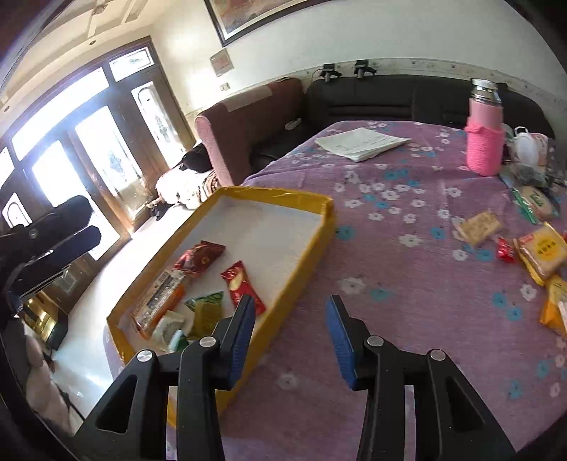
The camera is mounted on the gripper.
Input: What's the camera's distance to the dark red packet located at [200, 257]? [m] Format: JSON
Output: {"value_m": 0.281}
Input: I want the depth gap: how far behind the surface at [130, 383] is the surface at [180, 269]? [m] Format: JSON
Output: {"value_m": 0.224}
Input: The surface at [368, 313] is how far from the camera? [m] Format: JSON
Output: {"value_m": 0.200}
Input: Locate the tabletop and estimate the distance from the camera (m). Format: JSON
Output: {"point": [408, 284], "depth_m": 0.207}
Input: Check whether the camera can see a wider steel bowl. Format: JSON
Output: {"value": false}
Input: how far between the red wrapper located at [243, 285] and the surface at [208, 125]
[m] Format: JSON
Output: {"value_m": 1.207}
